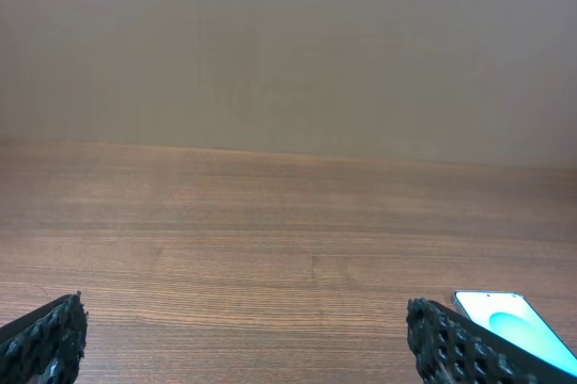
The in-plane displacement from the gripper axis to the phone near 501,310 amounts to 23.4 centimeters right and 17.0 centimeters down.
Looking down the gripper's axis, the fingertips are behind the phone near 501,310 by 17.1 centimeters.
